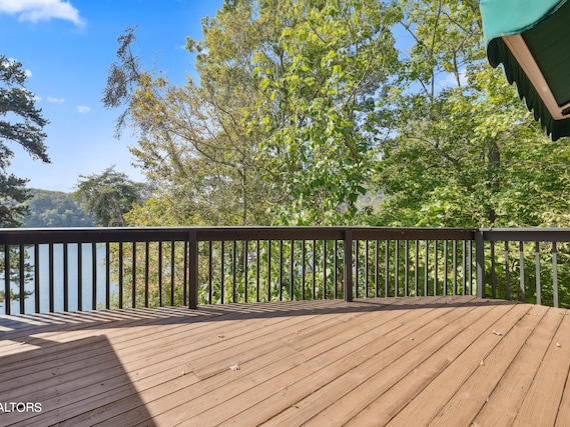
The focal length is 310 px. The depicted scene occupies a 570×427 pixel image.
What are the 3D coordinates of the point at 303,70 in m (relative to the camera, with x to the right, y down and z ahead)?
(0.27, -2.20, 4.74)

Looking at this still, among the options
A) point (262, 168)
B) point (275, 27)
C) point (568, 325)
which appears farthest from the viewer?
point (275, 27)

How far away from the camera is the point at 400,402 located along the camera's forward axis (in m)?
1.51

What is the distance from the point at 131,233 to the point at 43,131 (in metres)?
12.9

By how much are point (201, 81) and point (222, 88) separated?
0.67 meters

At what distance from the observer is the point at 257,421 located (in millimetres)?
1330

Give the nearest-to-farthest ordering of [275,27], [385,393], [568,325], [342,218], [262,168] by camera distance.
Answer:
[385,393] → [568,325] → [342,218] → [262,168] → [275,27]

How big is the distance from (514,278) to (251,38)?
30.2 feet

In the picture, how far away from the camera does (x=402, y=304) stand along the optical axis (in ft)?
11.1

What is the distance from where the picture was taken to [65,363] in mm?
1827

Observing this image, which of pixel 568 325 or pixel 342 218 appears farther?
pixel 342 218

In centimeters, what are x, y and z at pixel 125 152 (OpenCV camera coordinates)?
(-530, -203, 999)

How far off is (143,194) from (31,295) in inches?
292

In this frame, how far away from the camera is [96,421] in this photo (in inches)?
51.1

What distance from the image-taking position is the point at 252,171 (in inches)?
345

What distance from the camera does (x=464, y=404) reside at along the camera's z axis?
4.97ft

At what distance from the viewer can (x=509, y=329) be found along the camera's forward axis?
103 inches

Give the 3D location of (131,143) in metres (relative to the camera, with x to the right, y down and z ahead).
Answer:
(-4.91, -2.24, 9.61)

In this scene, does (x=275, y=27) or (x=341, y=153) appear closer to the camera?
(x=341, y=153)

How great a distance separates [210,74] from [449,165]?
24.9ft

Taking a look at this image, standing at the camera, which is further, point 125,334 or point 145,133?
point 145,133

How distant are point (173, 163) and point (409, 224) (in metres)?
6.88

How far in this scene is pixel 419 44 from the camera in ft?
28.6
